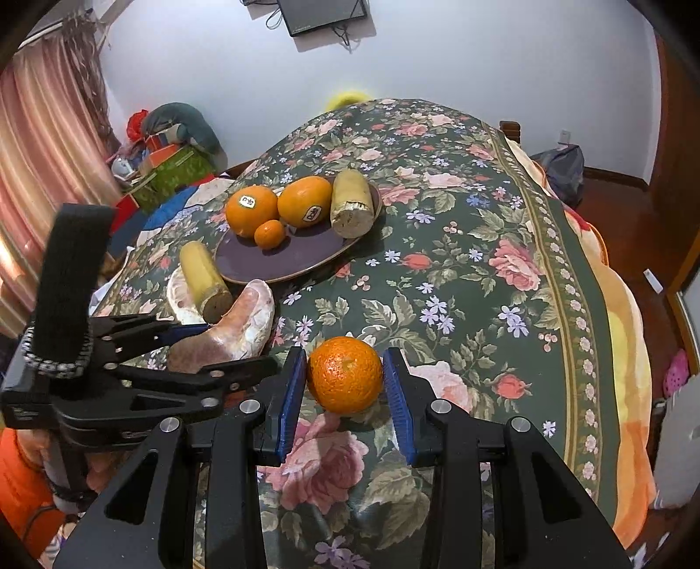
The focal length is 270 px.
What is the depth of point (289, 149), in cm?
56.3
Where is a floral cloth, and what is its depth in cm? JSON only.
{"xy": [472, 275], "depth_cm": 20.0}
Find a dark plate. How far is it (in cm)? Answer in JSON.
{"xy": [309, 247], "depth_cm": 26.5}
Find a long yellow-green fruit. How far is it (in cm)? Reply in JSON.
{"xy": [212, 299], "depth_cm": 19.8}
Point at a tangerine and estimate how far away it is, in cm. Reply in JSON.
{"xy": [346, 374], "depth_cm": 10.9}
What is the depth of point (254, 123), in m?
1.342
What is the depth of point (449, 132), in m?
0.417
